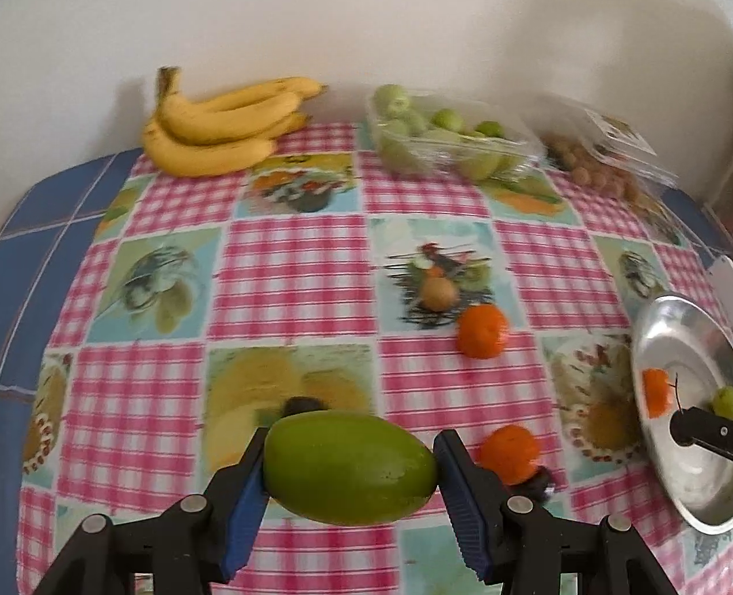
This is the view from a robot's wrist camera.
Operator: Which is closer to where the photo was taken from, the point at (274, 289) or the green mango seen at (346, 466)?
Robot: From the camera's viewpoint, the closer of the point at (274, 289) and the green mango seen at (346, 466) is the green mango seen at (346, 466).
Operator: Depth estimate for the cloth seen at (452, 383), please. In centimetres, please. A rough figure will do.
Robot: From the viewpoint of this photo, the cloth seen at (452, 383) is 23 cm away.
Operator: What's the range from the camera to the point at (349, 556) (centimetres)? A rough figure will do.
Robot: In camera coordinates, the point at (349, 556) has a depth of 16 cm.
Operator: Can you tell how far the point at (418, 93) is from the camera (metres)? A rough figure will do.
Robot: The point at (418, 93) has a depth from the camera of 0.36 m.
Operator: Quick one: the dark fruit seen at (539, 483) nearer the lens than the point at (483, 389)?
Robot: yes
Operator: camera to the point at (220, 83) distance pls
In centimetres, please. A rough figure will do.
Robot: The point at (220, 83) lies at roughly 37 cm from the camera.
